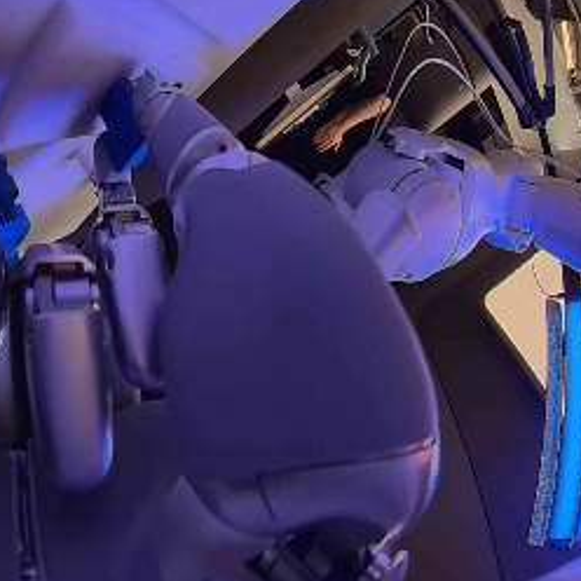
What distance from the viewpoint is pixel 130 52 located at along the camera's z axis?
0.091 m

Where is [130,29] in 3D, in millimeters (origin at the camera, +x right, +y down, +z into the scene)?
(-51, -71, 81)

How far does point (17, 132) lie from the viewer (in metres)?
0.072

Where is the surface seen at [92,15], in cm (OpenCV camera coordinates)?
(-5.3, -6.3, 6.2)

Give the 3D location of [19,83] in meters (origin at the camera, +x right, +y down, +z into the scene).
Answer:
(-0.078, -0.048, 0.060)

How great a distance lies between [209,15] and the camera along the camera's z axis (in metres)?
0.107

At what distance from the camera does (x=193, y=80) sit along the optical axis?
0.520ft

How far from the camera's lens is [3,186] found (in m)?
0.083

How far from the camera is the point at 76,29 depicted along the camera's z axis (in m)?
0.060

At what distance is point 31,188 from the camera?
0.416ft

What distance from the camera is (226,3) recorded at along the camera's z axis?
0.109 m

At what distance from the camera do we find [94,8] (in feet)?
0.203
